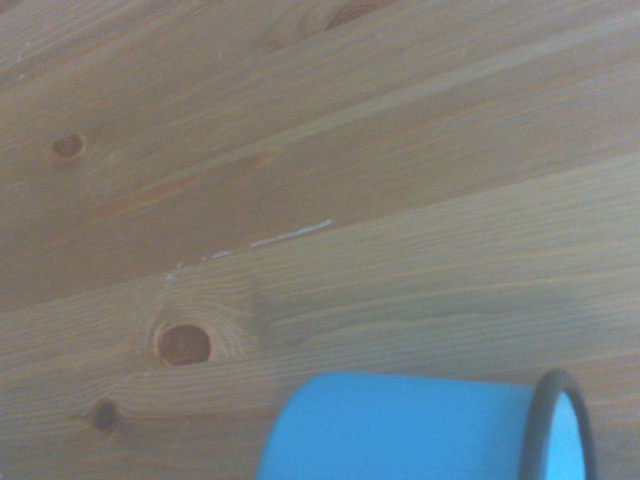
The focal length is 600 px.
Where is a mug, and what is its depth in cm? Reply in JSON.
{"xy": [420, 427], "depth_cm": 15.7}
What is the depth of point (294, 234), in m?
0.270
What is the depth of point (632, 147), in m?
0.213
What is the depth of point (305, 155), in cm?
27.4
